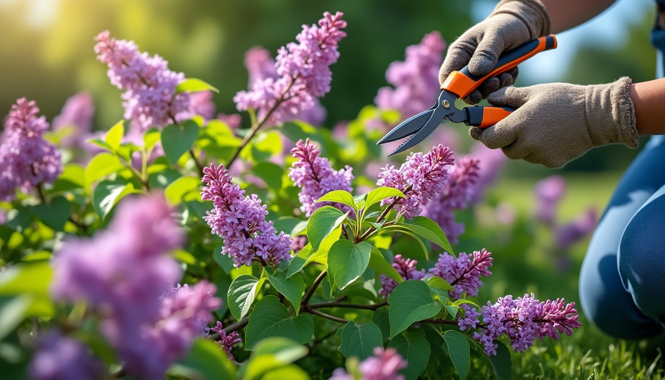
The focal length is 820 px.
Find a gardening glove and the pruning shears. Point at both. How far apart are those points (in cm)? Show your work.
Gardening glove: pixel (561, 120), depth ~ 84.0 cm
Pruning shears: pixel (461, 90), depth ~ 89.4 cm
Offset across the image ~ 10.2 cm
Depth offset = 89.4 - 84.0 = 5.4 cm
Distance = sqrt(offset across the image**2 + depth offset**2) = sqrt(10.2**2 + 5.4**2) = 11.5 cm
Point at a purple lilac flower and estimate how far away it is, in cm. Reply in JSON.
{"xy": [297, 71], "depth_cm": 97.7}
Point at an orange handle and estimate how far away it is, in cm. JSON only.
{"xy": [502, 65], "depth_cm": 92.3}
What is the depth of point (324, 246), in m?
0.767
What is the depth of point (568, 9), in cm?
110.1
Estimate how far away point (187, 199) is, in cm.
98.6
